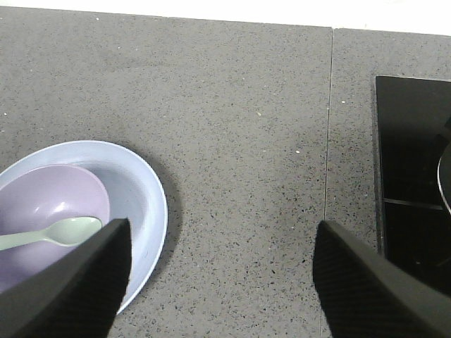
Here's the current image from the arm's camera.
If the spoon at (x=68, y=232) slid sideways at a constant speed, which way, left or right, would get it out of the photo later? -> right
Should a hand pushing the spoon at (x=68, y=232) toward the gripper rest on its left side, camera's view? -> yes
